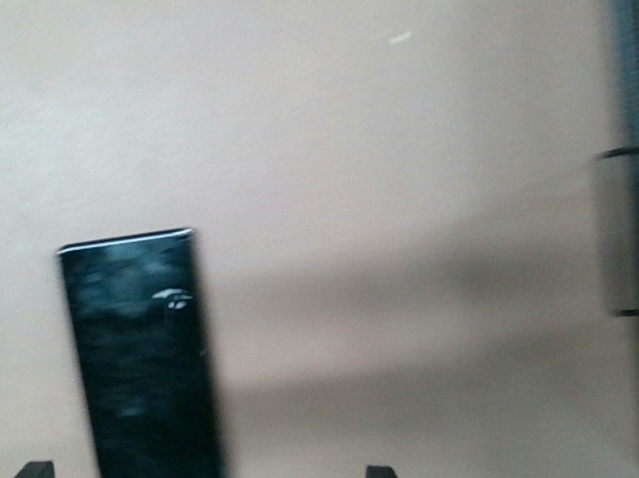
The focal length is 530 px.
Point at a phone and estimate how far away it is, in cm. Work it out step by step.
Position in the image: (132, 291)
Endpoints: (83, 384), (210, 367)
Size in pixels = √((210 - 83)² + (384 - 367)²) = 128 px
Real size ≈ 7.1 cm
Distance from the camera = focal length · real size / size in pixels = 530 · 7.1 / 128 = 29.4 cm
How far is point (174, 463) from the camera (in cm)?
29.8
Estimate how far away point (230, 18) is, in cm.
26.8
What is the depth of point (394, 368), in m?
0.296
